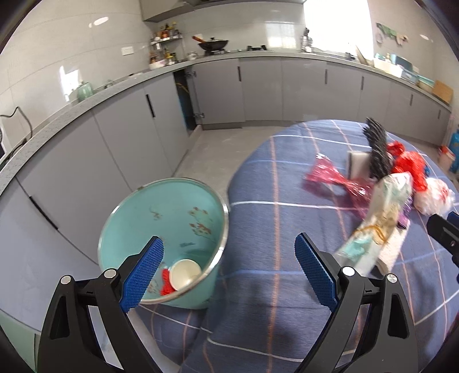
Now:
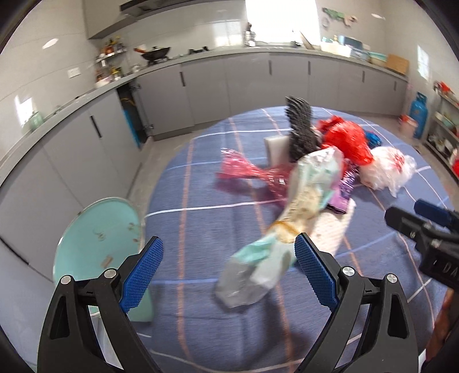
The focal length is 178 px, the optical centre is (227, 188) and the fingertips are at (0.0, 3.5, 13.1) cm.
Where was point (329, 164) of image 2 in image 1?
[408, 186]
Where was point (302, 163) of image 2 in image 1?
[387, 181]
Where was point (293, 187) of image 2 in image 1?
[376, 200]
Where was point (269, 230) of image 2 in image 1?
[361, 232]
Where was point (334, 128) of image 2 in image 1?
[403, 154]
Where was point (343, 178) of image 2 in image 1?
[406, 199]
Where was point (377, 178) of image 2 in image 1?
[427, 205]
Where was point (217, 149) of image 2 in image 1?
[299, 152]
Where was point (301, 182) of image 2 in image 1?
[387, 196]
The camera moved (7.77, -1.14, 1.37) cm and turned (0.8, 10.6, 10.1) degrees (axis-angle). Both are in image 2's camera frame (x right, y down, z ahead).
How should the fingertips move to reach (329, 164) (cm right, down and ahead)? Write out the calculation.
In image 1: (408, 186)
Lens distortion: too large to triangulate
Depth by eye: about 13.6 cm
Right of the camera: about 8.9 cm
Down from the camera: about -2.1 cm
From the fingertips = (right, down, depth) - fingertips = (8.9, -2.1, 13.6) - (0.0, 3.5, 13.1) = (8.9, -5.6, 0.5) cm
Between the fingers? no
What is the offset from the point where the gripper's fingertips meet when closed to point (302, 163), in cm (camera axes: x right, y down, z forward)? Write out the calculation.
In image 1: (387, 181)
Lens distortion: too large to triangulate
Depth by eye: about 14.8 cm
Right of the camera: about 6.8 cm
Down from the camera: about -2.2 cm
From the fingertips = (right, down, depth) - fingertips = (6.8, -2.2, 14.8) - (0.0, 3.5, 13.1) = (6.8, -5.7, 1.7) cm
Between the fingers? no
